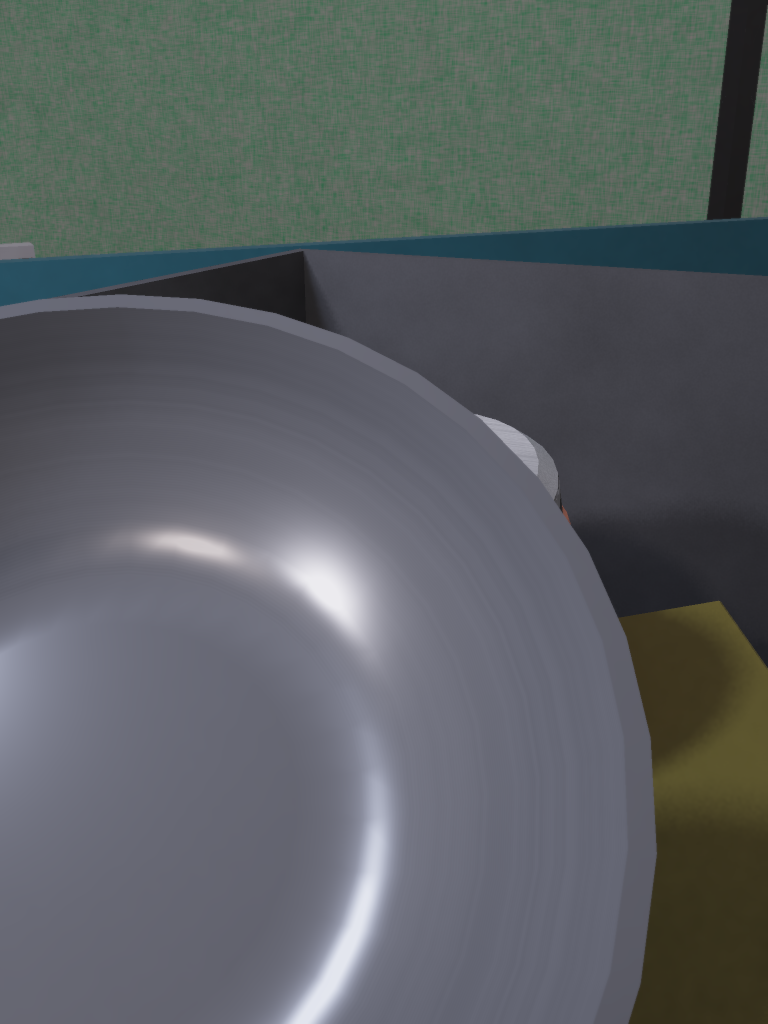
The camera is separated from pixel (x=662, y=761) by 8.7 in.
The camera is separated from pixel (x=751, y=542) by 13.7 in.
The real-world distance between pixel (x=662, y=761) and pixel (x=682, y=962) is approximately 2.4 in.
From the look of it, pixel (x=237, y=51) is 144.9 in from the camera.
Pixel (x=671, y=522) has a depth from the camera of 14.2 in.
Pixel (x=682, y=962) lies at roughly 6.5 in from the camera.
